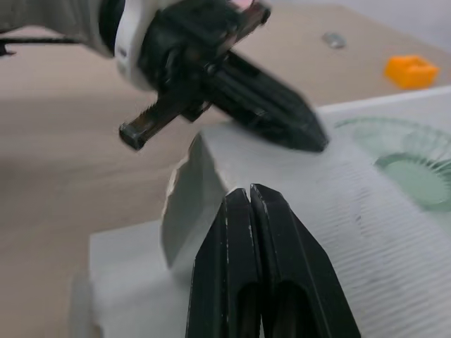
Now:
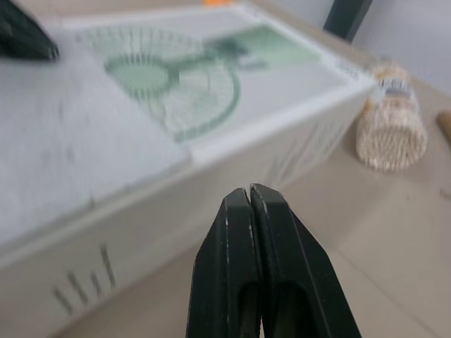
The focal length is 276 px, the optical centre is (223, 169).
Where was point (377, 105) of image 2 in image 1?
out of view
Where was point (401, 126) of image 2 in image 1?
out of view
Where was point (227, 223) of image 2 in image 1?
on the gripper
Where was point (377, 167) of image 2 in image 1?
out of view
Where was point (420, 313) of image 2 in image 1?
out of view
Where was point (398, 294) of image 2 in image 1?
out of view
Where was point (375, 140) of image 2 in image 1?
out of view
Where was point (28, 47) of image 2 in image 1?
[303, 133]
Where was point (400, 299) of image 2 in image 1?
out of view
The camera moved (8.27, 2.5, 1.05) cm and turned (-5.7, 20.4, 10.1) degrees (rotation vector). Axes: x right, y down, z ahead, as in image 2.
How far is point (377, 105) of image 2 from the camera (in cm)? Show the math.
In image 1: out of view, so can't triangulate
Estimated depth ≈ 26.7 cm
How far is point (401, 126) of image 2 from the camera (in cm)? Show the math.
In image 1: out of view, so can't triangulate
Estimated depth ≈ 24.0 cm
